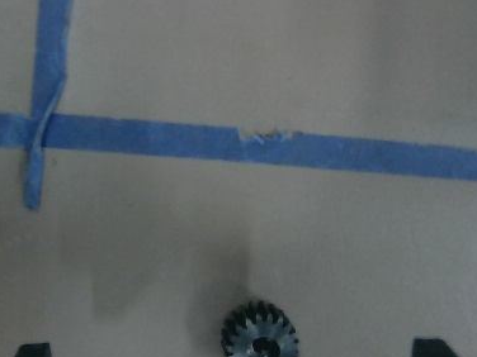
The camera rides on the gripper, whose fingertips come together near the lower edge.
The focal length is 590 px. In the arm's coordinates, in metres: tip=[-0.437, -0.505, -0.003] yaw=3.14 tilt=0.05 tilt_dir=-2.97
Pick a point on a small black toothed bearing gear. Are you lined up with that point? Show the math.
Small black toothed bearing gear: at (260, 344)
Spot straight below the gripper: (226, 347)
Error right in the image ≈ 0.010 m
Error up in the image ≈ -0.001 m
Image right, in the arm's axes = (cos(yaw), sin(yaw)) = (cos(3.14), sin(3.14)) = (-1.000, 0.002)
Image up, in the arm's axes = (-sin(yaw), cos(yaw)) = (-0.002, -1.000)
Move = error right * image right + error up * image up = 0.010 * (-1.000, 0.002) + (-0.001) * (-0.002, -1.000) = (-0.010, 0.001) m
Target = tip + move = (-0.437, -0.505) + (-0.010, 0.001) = (-0.447, -0.504) m
Distance to move = sqrt((-0.010)^2 + 0.001^2) = 0.010 m
Lined up (within 0.02 m)? 0.010 < 0.02, so yes
